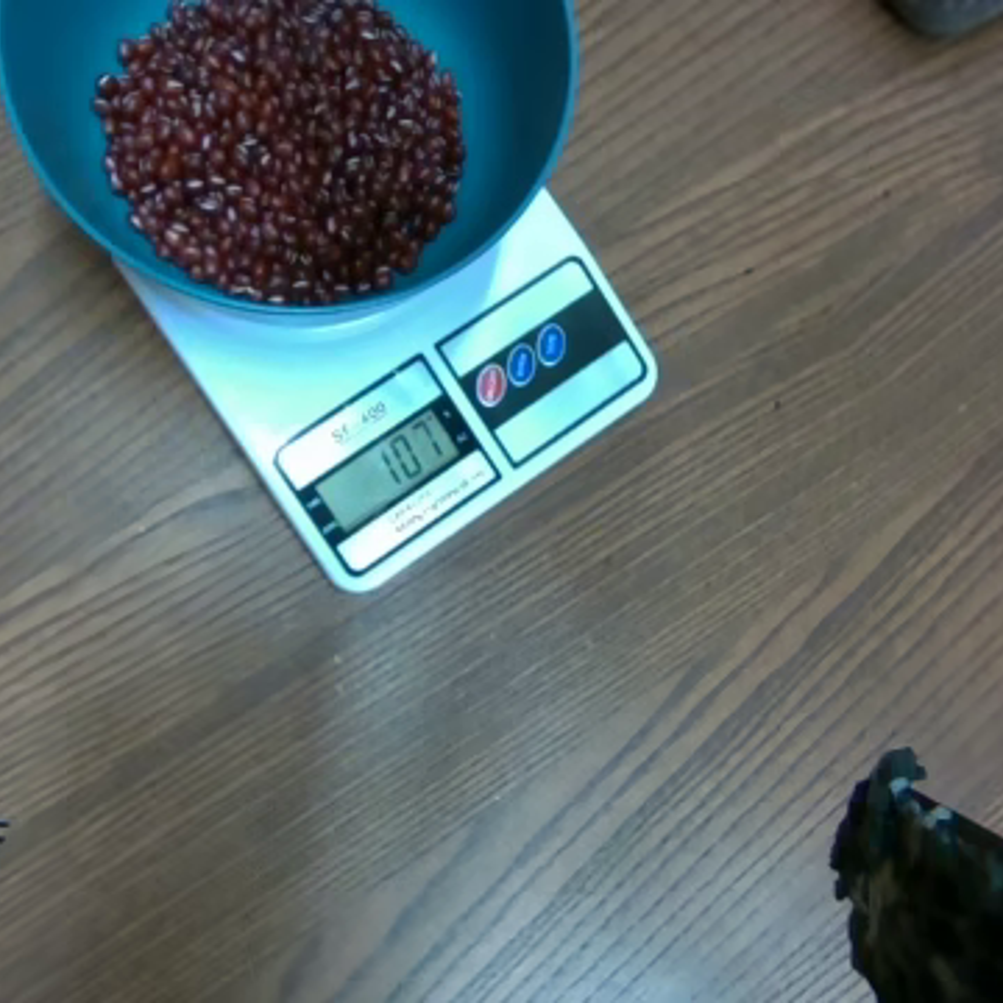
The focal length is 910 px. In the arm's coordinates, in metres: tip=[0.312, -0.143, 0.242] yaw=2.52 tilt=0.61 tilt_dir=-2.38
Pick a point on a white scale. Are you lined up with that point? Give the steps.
White scale: pixel (402, 413)
Going straight down, the gripper lands at: (335, 684)
Gap right in the image ≈ 0.021 m
Gap up in the image ≈ 0.099 m
Image right, in the arm's axes = (cos(yaw), sin(yaw)) = (cos(2.52), sin(2.52)) = (-0.813, 0.582)
Image up, in the arm's axes = (-sin(yaw), cos(yaw)) = (-0.582, -0.813)
Move = gap right × image right + gap up × image up = 0.021 × (-0.813, 0.582) + 0.099 × (-0.582, -0.813) = (-0.075, -0.068) m
Target = tip + move = (0.312, -0.143) + (-0.075, -0.068) = (0.237, -0.211) m
Length of the move = √((-0.075)² + (-0.068)²) = 0.101 m
Lined up (within 0.02 m)? 0.101 ≥ 0.02, so no
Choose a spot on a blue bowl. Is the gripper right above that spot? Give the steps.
Blue bowl: pixel (483, 45)
Going straight down, the gripper lands at: (335, 684)
Gap right in the image ≈ 0.043 m
Gap up in the image ≈ 0.222 m
Image right, in the arm's axes = (cos(yaw), sin(yaw)) = (cos(2.52), sin(2.52)) = (-0.813, 0.582)
Image up, in the arm's axes = (-sin(yaw), cos(yaw)) = (-0.582, -0.813)
Move = gap right × image right + gap up × image up = 0.043 × (-0.813, 0.582) + 0.222 × (-0.582, -0.813) = (-0.164, -0.155) m
Target = tip + move = (0.312, -0.143) + (-0.164, -0.155) = (0.148, -0.298) m
Length of the move = √((-0.164)² + (-0.155)²) = 0.226 m
Lined up (within 0.02 m)? 0.226 ≥ 0.02, so no
